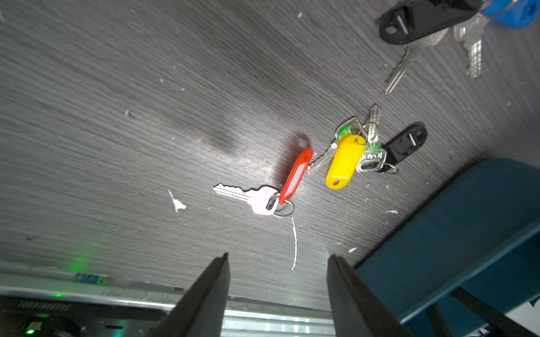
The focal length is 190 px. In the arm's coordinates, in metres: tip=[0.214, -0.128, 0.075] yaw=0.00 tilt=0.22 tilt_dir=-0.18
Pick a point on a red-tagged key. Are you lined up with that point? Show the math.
Red-tagged key: at (302, 162)
Spot straight below the gripper: (256, 188)
Gap right in the image ≈ 0.034 m
Gap up in the image ≈ 0.024 m
Image right, in the arm's axes = (cos(yaw), sin(yaw)) = (cos(0.00), sin(0.00)) = (1.000, 0.000)
Image up, in the arm's axes = (-sin(yaw), cos(yaw)) = (0.000, 1.000)
Move = gap right · image right + gap up · image up = 0.034 · (1.000, 0.000) + 0.024 · (0.000, 1.000) = (0.034, 0.024) m
Goal = tip + move = (0.214, -0.128) + (0.034, 0.024) = (0.248, -0.104) m
Length of the move = √(0.034² + 0.024²) = 0.042 m
Lined up (within 0.02 m)? 0.042 ≥ 0.02, so no
